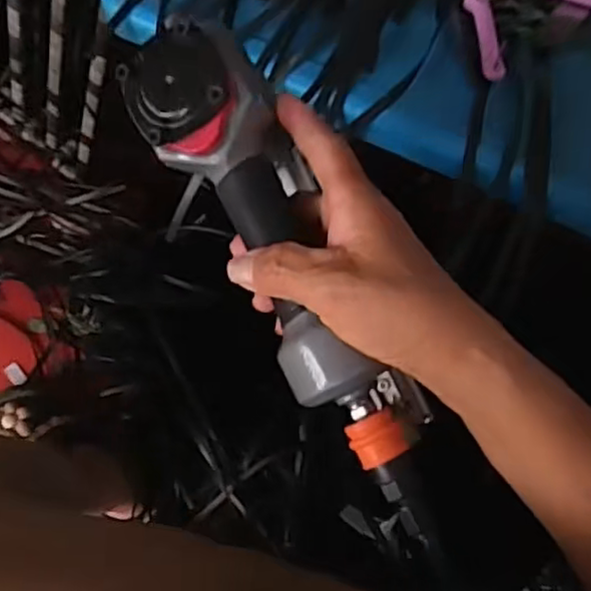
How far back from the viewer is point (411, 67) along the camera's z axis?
562mm

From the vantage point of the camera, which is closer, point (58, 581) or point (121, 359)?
point (58, 581)

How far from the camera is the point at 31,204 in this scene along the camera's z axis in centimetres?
104.8

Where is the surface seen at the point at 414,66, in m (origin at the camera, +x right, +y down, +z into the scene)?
(0.098, -0.189, 0.563)

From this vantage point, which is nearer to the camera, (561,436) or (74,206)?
(561,436)

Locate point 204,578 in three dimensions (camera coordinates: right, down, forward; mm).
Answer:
(-70, 217, 497)

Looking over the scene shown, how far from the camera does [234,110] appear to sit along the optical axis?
0.323m

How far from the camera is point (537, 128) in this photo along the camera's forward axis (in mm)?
532

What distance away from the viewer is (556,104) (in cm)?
58.6

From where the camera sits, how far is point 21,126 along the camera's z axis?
1100mm

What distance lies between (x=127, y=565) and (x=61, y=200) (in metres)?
0.707

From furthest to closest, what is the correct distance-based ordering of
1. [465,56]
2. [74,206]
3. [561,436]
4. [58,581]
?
[74,206], [465,56], [58,581], [561,436]

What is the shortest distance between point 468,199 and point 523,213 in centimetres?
4.4

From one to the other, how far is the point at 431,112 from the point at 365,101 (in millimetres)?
54

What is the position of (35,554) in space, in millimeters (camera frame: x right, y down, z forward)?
(-186, 185, 463)

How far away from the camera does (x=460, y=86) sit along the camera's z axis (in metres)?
0.555

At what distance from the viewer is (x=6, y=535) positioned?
1.501ft

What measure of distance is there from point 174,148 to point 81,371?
0.666 meters

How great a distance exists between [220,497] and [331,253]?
1.958ft

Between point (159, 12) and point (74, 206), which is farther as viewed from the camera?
point (74, 206)

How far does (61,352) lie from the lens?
946 mm

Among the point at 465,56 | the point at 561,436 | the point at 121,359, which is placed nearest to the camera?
the point at 561,436

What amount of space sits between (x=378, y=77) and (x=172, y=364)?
0.477 metres
